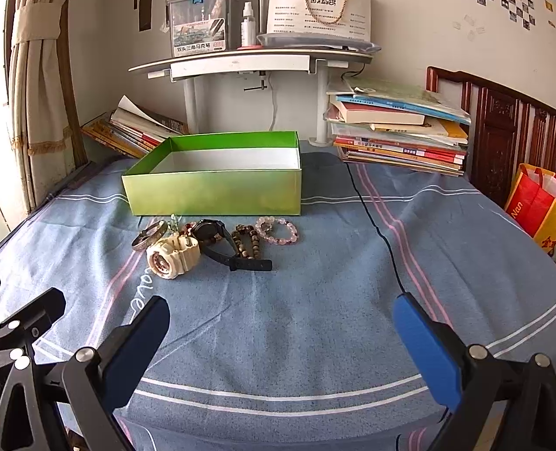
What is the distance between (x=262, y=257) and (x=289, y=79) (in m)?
0.543

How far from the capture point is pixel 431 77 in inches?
23.54

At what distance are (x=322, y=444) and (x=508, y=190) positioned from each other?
3.467ft

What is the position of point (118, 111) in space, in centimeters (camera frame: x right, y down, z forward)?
(-38.1, -26.8, 51.6)

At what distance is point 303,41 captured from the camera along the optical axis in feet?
1.299

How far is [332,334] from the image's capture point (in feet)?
0.744

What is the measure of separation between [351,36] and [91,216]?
2.174 ft

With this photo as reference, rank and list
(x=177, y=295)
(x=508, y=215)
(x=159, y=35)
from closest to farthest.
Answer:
1. (x=177, y=295)
2. (x=508, y=215)
3. (x=159, y=35)

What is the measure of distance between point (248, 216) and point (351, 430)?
0.310 m

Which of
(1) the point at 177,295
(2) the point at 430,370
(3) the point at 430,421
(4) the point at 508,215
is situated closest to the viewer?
(2) the point at 430,370

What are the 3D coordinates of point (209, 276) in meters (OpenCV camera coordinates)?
(-0.077, 0.058, 0.292)

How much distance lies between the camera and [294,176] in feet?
1.167

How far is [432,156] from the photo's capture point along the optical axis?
1.652 ft

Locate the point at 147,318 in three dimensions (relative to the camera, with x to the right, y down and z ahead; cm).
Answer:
(-4.9, 3.5, 8.8)

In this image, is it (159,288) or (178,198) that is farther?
(178,198)

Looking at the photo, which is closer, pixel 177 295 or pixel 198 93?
pixel 177 295

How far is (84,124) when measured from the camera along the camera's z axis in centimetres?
55.5

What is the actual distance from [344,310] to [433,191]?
0.314 m

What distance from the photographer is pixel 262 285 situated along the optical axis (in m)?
0.281

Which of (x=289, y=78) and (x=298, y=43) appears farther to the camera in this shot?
(x=289, y=78)

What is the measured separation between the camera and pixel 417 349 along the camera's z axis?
0.265 feet

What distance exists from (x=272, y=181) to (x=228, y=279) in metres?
0.146

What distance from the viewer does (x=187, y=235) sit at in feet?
1.097
